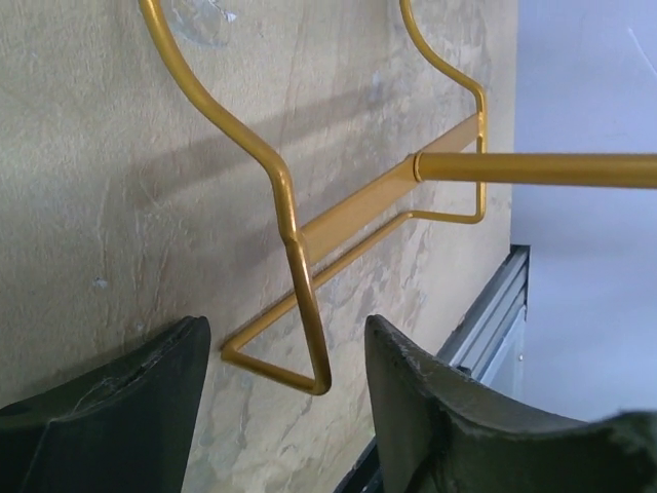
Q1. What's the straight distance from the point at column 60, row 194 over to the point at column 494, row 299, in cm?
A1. Roughly 41 cm in a straight line.

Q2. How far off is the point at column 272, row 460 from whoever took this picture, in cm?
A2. 20 cm from the camera.

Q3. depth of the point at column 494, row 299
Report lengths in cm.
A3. Around 45 cm.

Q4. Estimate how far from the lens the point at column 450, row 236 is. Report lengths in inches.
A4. The depth is 13 in.

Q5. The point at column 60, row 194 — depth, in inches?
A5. Roughly 4 in from the viewpoint.

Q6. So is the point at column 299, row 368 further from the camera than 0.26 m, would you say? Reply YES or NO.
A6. NO

